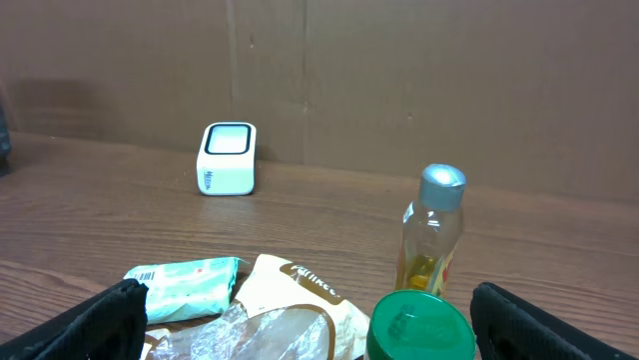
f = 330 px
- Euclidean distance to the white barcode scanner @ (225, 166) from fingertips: 44 centimetres
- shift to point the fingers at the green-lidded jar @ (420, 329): right: 7 centimetres; down: 10 centimetres
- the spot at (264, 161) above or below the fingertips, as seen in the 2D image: above
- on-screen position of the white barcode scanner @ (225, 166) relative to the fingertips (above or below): above
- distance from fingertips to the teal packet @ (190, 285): 26 centimetres
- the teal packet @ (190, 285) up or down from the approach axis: down
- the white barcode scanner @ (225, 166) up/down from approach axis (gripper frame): down: 12 centimetres
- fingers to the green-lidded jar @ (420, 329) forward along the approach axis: 8 centimetres
